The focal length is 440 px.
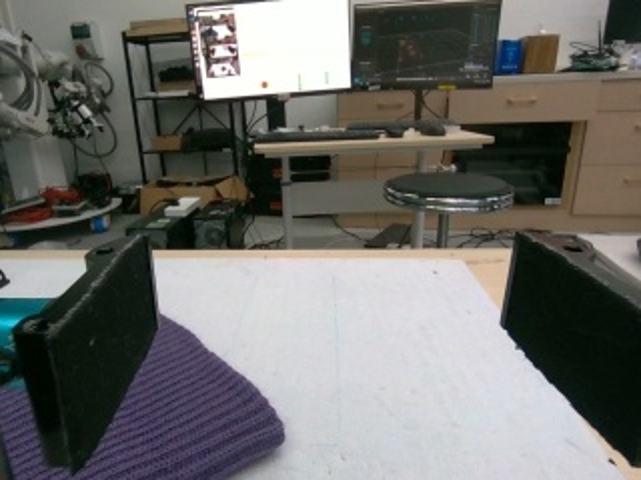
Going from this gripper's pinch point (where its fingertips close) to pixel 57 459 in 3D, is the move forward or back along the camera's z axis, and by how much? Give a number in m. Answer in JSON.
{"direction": "back", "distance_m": 0.049}

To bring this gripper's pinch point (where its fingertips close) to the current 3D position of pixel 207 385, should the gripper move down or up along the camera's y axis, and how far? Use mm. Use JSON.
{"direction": "down", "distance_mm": 70}

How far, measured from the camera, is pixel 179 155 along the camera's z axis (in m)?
3.320

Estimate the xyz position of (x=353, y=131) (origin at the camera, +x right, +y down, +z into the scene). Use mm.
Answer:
(118, -403, 1621)

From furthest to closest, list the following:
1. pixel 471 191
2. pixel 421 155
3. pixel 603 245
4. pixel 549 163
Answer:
pixel 549 163 > pixel 603 245 > pixel 421 155 > pixel 471 191

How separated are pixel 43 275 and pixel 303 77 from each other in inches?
57.62

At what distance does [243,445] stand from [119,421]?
6.4 cm

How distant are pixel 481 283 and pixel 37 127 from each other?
9.319 ft

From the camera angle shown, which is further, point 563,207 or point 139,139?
point 139,139

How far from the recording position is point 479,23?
1.666m

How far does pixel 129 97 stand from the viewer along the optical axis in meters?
3.149

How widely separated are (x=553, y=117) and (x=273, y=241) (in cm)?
161.7

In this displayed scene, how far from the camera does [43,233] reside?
8.746 feet

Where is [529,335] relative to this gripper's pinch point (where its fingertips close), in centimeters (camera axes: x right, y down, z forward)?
(4.6, 1.4, -1.5)

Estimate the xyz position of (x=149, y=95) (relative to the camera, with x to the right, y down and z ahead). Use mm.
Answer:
(-1193, -1011, 2932)

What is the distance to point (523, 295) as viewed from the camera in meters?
0.100

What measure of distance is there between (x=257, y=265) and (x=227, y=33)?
4.852 feet

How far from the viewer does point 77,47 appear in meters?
3.049

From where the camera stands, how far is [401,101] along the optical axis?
246.4cm

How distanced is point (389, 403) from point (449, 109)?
7.726 feet

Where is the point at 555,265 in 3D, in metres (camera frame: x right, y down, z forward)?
(0.046, 0.005, 0.089)

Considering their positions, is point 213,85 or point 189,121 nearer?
point 213,85

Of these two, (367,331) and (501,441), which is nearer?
(501,441)

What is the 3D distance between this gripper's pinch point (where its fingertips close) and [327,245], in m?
2.364

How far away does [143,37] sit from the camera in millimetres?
2786

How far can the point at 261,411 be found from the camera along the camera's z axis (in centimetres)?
20.6

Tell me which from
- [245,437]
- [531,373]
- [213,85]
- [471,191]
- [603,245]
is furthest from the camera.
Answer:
[603,245]
